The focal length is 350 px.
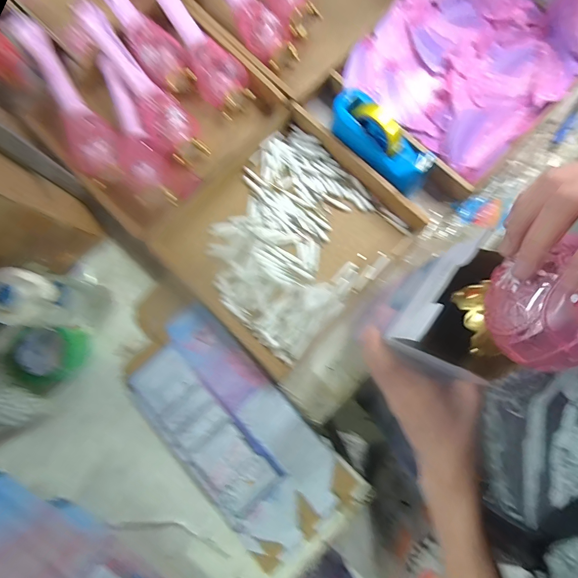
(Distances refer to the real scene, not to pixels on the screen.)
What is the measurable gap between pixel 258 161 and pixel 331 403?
0.486 metres

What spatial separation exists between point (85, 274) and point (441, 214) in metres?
0.695

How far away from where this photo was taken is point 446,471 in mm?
352

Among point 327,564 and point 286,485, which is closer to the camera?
point 286,485

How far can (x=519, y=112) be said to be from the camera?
0.659 m

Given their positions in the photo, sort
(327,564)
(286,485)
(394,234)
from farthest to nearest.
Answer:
1. (327,564)
2. (394,234)
3. (286,485)

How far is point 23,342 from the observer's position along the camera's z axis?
63.4 centimetres

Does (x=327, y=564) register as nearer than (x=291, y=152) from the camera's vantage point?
No

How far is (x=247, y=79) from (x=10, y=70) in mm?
428

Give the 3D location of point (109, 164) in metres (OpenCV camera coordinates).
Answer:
(-0.333, -0.231, 0.645)

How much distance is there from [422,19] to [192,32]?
440 mm

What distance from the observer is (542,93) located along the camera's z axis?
650mm

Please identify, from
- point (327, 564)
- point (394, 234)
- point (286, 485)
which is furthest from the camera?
point (327, 564)

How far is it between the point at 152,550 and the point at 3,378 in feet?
1.299

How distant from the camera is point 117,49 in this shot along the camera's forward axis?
648mm

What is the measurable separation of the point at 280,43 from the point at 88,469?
87.2 centimetres

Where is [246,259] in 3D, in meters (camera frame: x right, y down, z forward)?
(-0.080, -0.055, 0.655)

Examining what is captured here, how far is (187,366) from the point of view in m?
0.637

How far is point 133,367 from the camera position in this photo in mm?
648

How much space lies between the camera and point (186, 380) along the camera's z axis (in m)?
0.633

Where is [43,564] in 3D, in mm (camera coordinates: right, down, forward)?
(-323, 361, 470)

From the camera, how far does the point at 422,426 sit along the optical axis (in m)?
0.361

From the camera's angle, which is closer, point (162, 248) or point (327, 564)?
point (162, 248)
